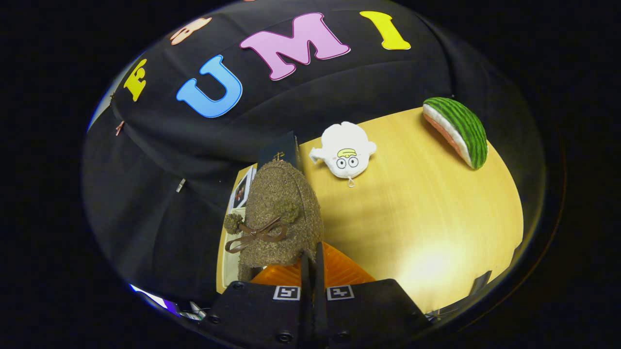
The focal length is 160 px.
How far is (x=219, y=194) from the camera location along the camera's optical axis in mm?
970

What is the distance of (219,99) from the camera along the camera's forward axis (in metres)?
0.53

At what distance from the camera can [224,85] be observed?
0.47 metres

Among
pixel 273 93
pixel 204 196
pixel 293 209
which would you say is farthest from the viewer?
pixel 204 196

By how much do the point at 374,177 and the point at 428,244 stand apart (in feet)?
0.88

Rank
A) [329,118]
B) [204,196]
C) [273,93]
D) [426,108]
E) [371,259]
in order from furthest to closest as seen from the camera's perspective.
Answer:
[204,196] → [329,118] → [273,93] → [426,108] → [371,259]

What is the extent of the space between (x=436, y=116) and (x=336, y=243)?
51.1 centimetres

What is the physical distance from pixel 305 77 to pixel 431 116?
49.4 centimetres

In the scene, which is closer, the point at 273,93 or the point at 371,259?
the point at 371,259

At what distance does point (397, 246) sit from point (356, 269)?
0.30 m

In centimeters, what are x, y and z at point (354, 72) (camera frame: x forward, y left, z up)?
(49.6, -16.5, 51.6)

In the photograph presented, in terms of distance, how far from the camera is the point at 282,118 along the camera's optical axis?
2.199 feet

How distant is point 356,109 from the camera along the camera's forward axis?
2.156 feet

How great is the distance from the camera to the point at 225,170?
2.970ft

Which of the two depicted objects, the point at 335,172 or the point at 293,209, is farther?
the point at 335,172

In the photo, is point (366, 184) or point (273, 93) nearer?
point (366, 184)

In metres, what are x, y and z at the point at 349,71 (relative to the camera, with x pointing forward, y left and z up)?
(0.491, -0.139, 0.517)

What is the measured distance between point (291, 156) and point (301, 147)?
0.23 m

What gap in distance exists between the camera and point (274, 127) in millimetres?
711

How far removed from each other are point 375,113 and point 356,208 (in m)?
0.56

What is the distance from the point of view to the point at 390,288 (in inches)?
2.23

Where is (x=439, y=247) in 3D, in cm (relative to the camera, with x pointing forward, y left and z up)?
(25.2, -28.9, -18.0)

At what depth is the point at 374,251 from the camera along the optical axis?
33.3 cm
